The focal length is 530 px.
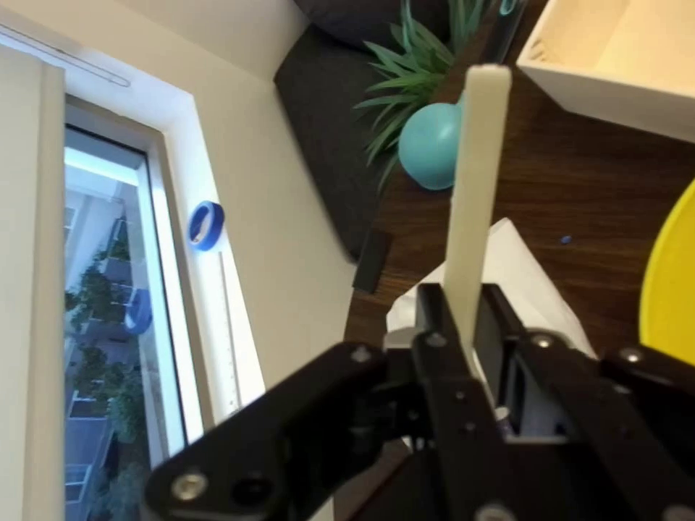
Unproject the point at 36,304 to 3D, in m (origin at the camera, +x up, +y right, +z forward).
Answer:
(-0.063, -0.442, 0.768)

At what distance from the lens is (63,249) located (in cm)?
85.9

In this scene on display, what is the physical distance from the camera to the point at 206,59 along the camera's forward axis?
1.42 metres

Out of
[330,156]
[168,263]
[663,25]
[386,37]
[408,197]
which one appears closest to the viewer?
[663,25]

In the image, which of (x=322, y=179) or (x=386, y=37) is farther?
(x=322, y=179)

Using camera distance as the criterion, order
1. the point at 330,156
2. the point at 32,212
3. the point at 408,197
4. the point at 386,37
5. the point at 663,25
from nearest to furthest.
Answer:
the point at 663,25 < the point at 408,197 < the point at 32,212 < the point at 386,37 < the point at 330,156

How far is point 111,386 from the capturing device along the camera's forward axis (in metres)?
1.05

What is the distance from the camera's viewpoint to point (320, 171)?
129.0cm

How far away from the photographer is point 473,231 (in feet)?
0.49

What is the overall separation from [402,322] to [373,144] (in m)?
0.81

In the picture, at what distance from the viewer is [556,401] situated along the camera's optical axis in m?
0.10

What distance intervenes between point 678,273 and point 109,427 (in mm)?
1014

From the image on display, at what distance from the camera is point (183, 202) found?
1159mm

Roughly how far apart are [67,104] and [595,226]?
1222 millimetres

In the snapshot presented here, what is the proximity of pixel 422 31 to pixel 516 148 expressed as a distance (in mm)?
791

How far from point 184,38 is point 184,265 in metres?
0.67

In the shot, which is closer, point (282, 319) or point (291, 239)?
point (282, 319)

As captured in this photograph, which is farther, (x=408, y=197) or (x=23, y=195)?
(x=23, y=195)

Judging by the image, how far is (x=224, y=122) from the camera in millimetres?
1288

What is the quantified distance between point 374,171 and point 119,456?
2.417ft

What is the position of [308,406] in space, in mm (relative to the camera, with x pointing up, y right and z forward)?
(-28, -7, 102)

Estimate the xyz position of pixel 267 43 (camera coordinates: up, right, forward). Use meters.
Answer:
(0.594, -0.218, 1.463)

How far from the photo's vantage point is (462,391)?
3.93 inches
